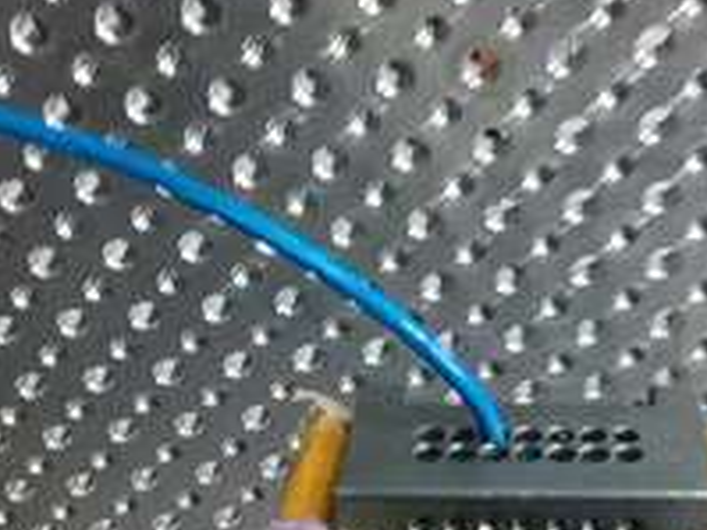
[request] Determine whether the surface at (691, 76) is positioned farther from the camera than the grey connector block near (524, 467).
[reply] Yes
